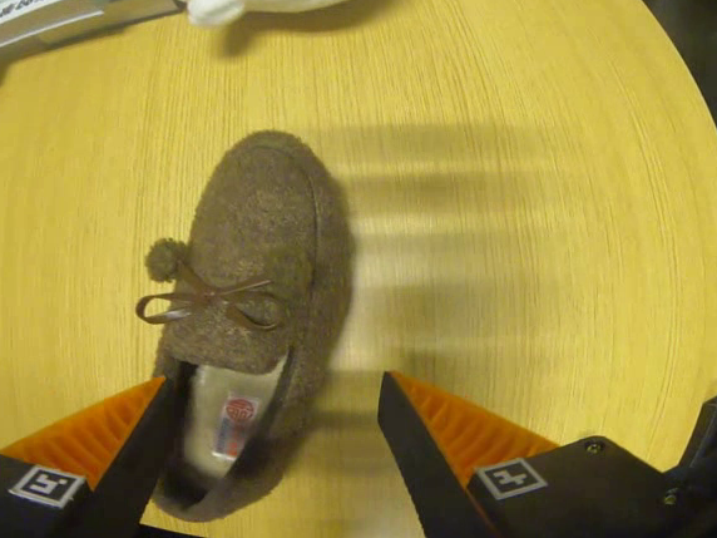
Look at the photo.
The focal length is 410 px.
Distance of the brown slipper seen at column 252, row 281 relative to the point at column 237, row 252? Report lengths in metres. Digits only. 0.017
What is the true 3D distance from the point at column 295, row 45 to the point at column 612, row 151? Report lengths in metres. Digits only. 0.250
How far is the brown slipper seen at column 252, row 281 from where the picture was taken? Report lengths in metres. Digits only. 0.169
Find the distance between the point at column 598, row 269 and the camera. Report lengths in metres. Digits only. 0.241
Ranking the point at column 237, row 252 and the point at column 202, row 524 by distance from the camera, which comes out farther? point at column 202, row 524
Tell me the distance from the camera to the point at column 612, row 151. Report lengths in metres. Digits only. 0.247
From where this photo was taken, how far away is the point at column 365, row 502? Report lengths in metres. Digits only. 0.234
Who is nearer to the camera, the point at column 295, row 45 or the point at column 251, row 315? point at column 251, row 315
